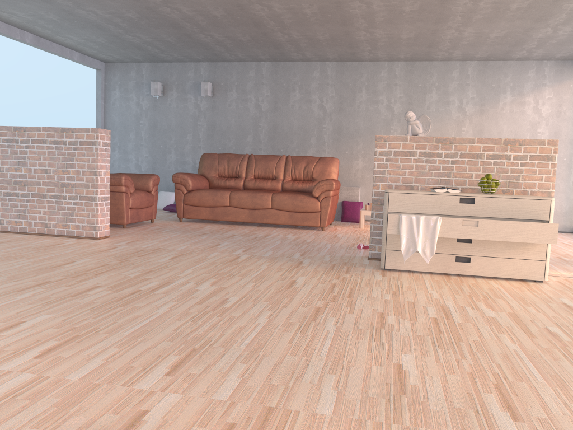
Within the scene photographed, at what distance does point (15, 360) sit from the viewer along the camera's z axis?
70.5 inches

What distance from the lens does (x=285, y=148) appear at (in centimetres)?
802

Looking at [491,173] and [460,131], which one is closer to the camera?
[491,173]

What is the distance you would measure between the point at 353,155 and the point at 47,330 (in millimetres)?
6219

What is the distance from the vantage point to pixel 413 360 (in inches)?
76.6

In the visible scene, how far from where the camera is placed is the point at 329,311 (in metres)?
2.59

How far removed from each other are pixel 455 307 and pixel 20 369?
7.07 feet

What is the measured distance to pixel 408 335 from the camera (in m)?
2.26

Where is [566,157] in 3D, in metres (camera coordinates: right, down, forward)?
(4.06, -0.84, 7.19)

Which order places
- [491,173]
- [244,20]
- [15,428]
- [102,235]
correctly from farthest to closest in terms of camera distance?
[244,20], [102,235], [491,173], [15,428]

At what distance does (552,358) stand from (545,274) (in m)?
1.69

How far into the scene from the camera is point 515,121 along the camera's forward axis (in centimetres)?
729

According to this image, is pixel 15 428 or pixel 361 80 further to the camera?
pixel 361 80

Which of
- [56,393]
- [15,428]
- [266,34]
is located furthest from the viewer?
[266,34]

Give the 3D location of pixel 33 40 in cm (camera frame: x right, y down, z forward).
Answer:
(-350, -241, 685)

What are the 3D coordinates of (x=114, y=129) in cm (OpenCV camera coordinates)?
(-297, -149, 861)

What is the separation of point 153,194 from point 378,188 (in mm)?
3246

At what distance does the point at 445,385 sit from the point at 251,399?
684 mm

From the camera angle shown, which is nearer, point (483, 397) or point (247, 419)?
point (247, 419)

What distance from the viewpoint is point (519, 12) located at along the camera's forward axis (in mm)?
5148

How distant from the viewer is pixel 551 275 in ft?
12.7

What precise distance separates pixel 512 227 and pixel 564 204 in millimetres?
4636

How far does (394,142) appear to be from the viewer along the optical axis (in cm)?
413
